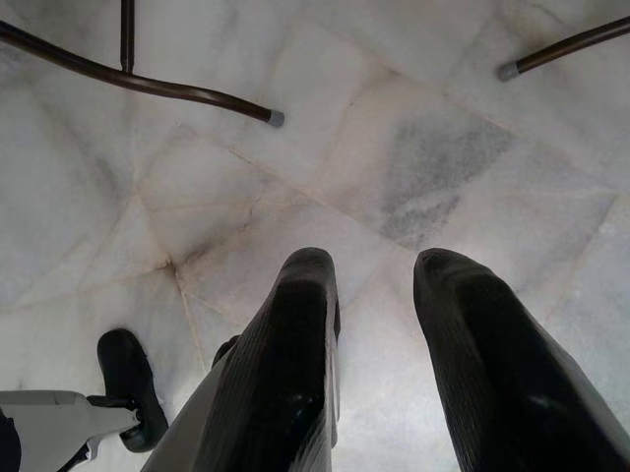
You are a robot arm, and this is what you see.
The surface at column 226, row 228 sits 67.3 centimetres from the camera.
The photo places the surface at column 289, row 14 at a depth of 70.8 centimetres.
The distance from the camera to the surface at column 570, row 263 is 62.7 centimetres.
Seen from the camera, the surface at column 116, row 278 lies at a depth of 67.7 centimetres.
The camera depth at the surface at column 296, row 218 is 66.6 centimetres.
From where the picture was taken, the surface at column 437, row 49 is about 67.8 centimetres away.
